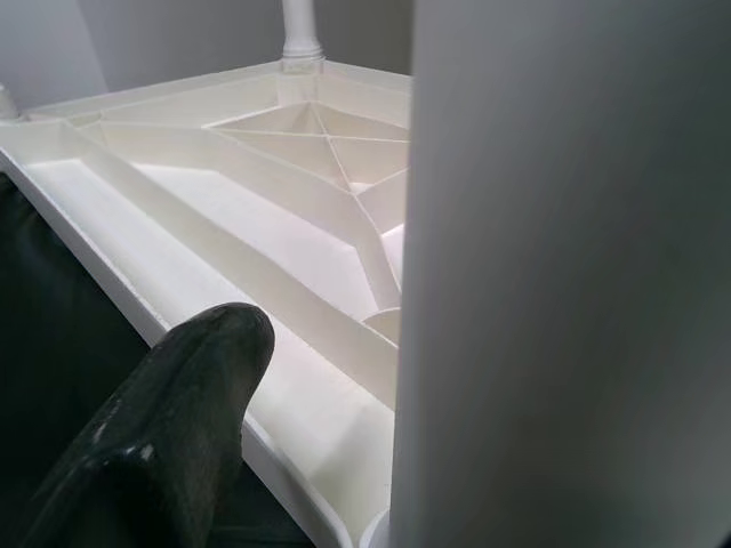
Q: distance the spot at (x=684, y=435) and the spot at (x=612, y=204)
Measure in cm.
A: 3.5cm
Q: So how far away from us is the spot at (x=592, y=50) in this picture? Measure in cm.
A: 6.1cm
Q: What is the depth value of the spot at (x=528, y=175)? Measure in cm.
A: 7.1cm
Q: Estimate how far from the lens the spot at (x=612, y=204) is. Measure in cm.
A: 4.9cm
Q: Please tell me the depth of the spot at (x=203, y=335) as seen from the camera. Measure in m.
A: 0.074m
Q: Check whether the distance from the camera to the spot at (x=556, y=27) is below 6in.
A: yes
